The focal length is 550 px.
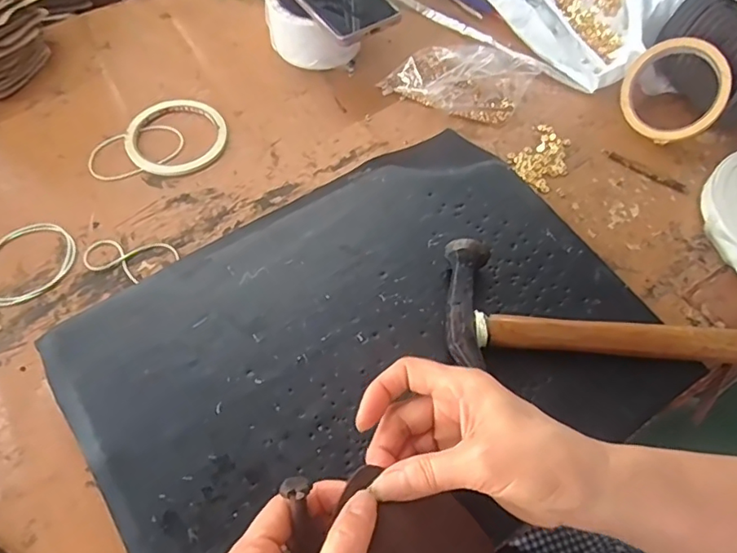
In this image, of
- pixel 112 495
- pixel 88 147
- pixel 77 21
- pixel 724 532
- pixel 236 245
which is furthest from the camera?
pixel 77 21

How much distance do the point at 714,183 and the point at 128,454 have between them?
537mm

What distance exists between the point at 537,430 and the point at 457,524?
0.256ft

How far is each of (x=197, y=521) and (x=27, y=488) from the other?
0.420 ft

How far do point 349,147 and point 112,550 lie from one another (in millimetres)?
385

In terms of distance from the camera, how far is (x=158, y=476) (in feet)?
1.213

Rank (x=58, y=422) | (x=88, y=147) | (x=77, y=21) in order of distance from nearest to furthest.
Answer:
(x=58, y=422) → (x=88, y=147) → (x=77, y=21)

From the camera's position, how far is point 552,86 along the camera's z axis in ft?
1.907

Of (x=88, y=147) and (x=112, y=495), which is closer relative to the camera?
(x=112, y=495)

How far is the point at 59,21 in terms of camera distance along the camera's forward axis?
2.035 feet

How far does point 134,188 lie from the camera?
20.06 inches

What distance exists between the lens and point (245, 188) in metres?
0.515

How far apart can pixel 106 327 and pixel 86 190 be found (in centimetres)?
15.8

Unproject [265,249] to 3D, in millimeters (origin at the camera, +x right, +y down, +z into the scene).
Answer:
(-86, -23, 459)

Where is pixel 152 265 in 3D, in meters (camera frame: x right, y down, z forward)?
(-0.184, -0.009, 0.472)

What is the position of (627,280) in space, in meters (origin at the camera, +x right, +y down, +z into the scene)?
(0.224, 0.004, 0.466)

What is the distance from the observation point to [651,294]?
1.515 ft

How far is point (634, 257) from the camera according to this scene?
1.572ft

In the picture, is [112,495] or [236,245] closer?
[112,495]

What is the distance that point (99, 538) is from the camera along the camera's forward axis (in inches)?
14.54

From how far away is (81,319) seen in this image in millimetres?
424

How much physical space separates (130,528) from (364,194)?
0.306 meters
